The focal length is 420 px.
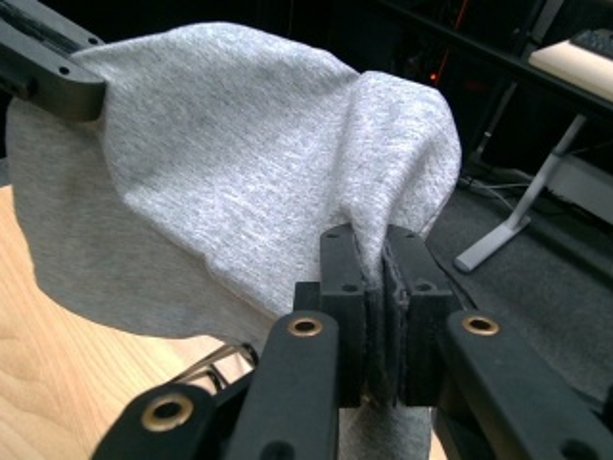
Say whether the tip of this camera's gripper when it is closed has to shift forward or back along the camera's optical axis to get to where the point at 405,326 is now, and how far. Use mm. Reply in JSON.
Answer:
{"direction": "back", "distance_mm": 33}

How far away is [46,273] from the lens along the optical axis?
194 millimetres

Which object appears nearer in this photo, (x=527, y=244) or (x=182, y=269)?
(x=182, y=269)

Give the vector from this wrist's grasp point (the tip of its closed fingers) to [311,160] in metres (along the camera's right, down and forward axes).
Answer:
(-0.013, -0.033, 0.047)

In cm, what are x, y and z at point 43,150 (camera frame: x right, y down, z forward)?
(-10.6, -3.2, 17.3)

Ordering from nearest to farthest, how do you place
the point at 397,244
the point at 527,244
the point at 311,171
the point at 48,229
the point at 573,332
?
the point at 397,244 → the point at 311,171 → the point at 48,229 → the point at 573,332 → the point at 527,244

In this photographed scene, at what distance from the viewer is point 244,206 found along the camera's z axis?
0.15 m

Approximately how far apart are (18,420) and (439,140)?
387 mm

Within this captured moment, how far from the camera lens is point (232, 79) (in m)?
0.16

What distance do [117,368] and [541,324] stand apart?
132.5 cm

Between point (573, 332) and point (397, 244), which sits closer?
point (397, 244)

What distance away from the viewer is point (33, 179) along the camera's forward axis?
17.9 centimetres

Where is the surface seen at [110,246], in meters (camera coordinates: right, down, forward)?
(-0.083, 0.007, 0.183)

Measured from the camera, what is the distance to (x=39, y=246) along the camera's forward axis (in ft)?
0.62

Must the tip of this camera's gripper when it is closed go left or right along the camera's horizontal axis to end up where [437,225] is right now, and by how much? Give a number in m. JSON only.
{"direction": "right", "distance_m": 0.496}

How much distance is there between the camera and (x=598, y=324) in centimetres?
133.9

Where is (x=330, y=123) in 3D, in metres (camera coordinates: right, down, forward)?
(0.010, -0.042, 0.164)

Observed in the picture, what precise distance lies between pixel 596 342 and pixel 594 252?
19.14 inches

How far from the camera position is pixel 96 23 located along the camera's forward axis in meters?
1.27

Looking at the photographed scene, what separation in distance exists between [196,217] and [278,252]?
36mm

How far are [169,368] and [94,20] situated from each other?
1.26 m

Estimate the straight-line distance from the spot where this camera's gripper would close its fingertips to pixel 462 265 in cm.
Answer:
141.7

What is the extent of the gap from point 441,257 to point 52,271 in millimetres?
1405

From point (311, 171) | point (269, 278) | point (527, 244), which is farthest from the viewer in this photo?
point (527, 244)

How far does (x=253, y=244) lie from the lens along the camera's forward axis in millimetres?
142

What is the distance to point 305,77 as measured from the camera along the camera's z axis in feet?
0.55

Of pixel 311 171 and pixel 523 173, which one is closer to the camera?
pixel 311 171
